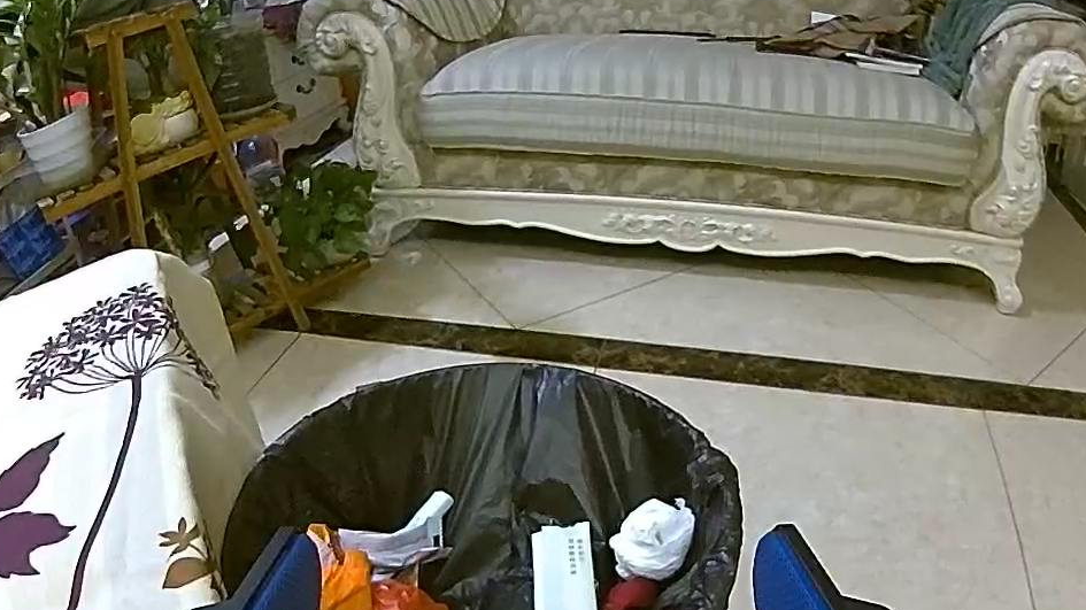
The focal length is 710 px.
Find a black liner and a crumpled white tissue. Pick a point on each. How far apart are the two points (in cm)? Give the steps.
Black liner: pixel (686, 465), depth: about 39.7 cm
Crumpled white tissue: pixel (651, 533), depth: about 37.4 cm
Offset across the image: about 4.1 cm
Depth offset = 39.7 - 37.4 = 2.3 cm
Total distance = sqrt(offset across the image^2 + depth offset^2) = sqrt(4.1^2 + 2.3^2) = 4.7 cm
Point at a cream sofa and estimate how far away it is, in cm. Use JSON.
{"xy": [710, 109], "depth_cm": 138.7}
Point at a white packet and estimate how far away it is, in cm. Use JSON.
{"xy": [564, 596], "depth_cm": 37.2}
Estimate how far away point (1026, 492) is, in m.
1.004
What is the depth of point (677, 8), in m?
1.839
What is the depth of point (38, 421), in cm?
32.4
